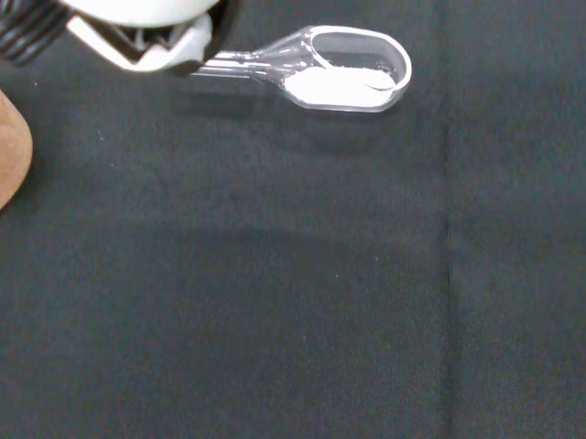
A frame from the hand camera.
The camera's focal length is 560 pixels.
Check: the weighing funnel at <334, 71> nearer than 500 mm to camera?
yes
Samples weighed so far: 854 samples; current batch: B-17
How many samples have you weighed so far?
854 samples
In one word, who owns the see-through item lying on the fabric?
I can't tell who owns it from the photo.
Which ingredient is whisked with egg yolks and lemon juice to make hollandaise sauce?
Melted butter
What's the z-distance of the surface at <444, 156> from the camera? (Unit: mm)
around 243 mm
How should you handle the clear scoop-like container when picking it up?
Grip it gently and keep it level so the white contents don't spill.
How much distance separates the camera from the surface at <391, 308>? (Unit: mm)
around 214 mm
Could you estimate how far the surface at <233, 372> is from the camera? (Unit: mm)
around 207 mm
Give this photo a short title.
Clear scoop on dark cloth
